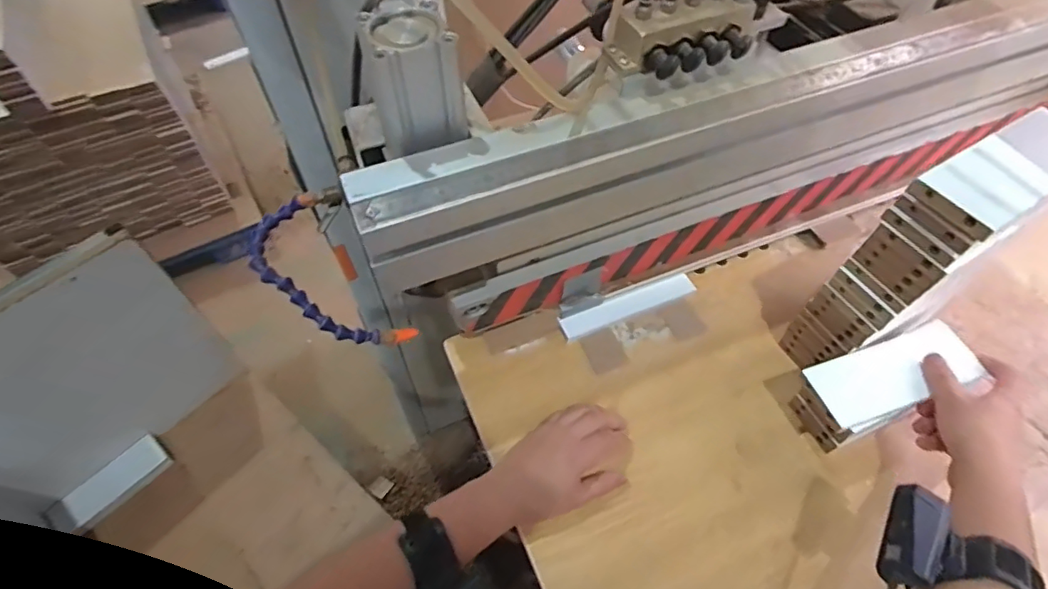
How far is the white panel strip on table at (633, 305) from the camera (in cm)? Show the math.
Edges: (560, 326), (687, 276)
Real span ≈ 15.7 cm
Apparent span = √((687 − 560)² + (326 − 276)²) = 136 px
Focal length ≈ 550 px
Distance = focal length × real span ÷ apparent span = 550 × 15.7 ÷ 136 = 63.5 cm
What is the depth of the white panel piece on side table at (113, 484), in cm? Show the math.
Edges: (55, 528), (163, 446)
Real span ≈ 21.4 cm
Apparent span = √((163 − 55)² + (528 − 446)²) = 136 px
Distance = focal length × real span ÷ apparent span = 550 × 21.4 ÷ 136 = 86.5 cm
